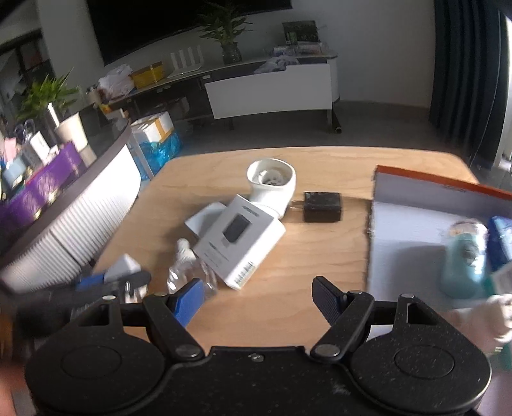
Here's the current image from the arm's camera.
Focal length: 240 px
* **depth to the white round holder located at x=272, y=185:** 24.3 cm.
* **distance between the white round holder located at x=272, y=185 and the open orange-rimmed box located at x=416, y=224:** 17.3 cm.
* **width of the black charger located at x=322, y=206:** 4.4 cm.
